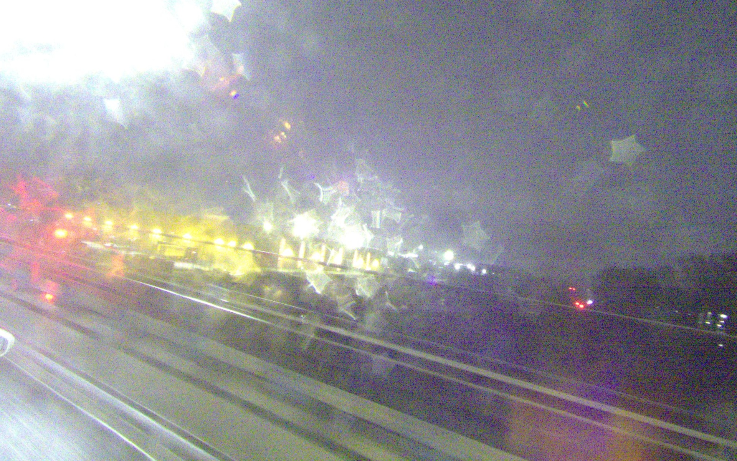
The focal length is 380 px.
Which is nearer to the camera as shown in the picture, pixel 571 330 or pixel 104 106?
pixel 571 330

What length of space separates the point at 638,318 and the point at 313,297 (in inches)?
180

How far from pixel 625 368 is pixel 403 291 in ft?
197

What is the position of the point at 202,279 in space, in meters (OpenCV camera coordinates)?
(-3.48, 0.76, 7.86)

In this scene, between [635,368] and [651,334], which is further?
[635,368]

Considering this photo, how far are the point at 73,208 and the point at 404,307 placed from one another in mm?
8246

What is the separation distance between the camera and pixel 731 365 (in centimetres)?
392

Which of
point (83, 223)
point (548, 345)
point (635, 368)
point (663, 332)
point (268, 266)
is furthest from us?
point (548, 345)

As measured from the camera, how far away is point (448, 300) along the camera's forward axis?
5342 mm

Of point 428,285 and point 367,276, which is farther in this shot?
point 367,276

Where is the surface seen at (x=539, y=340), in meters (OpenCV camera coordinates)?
(30.21, 17.05, 67.42)

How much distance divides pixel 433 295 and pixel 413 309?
1.35 feet

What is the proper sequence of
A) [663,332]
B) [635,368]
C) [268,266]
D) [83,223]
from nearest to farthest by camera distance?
[663,332], [268,266], [83,223], [635,368]

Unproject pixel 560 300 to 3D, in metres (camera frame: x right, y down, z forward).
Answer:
(2.39, 0.72, 4.76)

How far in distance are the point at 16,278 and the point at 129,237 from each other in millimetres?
3536

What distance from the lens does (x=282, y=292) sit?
675 cm

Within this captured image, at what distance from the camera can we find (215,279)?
773 centimetres

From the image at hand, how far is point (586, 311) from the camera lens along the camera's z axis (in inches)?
178

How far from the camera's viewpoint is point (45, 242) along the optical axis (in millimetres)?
8944

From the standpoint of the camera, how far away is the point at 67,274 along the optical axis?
15.3 ft

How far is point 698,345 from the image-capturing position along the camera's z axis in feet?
13.3

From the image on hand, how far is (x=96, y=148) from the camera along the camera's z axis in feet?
35.3

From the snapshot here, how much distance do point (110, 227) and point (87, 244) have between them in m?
1.04
